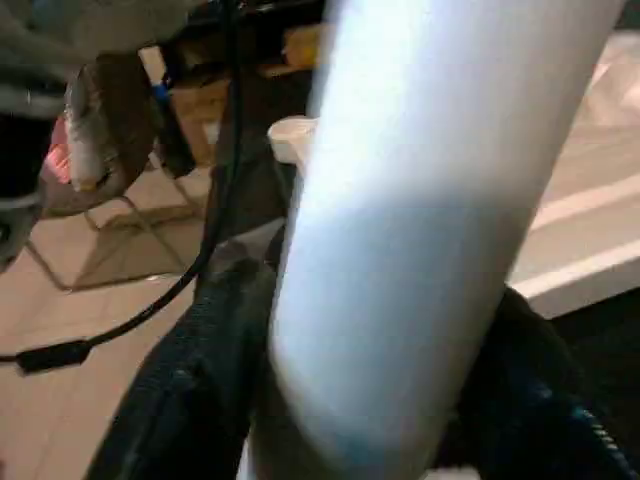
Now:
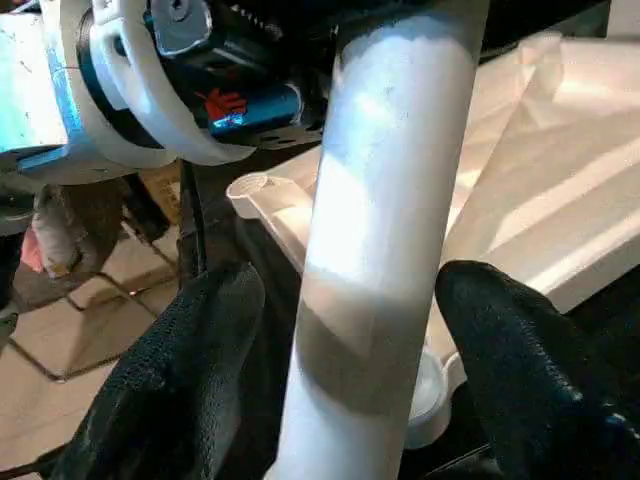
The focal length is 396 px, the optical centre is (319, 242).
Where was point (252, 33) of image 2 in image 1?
moved
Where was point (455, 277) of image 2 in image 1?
on the gripper
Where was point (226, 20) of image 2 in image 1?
moved
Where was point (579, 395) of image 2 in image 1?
on the gripper
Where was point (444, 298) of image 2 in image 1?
on the gripper
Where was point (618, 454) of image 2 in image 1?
on the gripper
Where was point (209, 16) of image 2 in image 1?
out of view
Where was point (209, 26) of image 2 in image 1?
out of view
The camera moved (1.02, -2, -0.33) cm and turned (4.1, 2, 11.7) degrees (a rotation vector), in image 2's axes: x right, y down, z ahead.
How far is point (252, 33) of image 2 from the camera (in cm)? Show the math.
In image 1: it moved, so can't triangulate
Estimated depth ~ 9.9 cm
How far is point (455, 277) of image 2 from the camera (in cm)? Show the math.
In image 1: it moves with the camera, so can't triangulate
Estimated depth ~ 9.6 cm
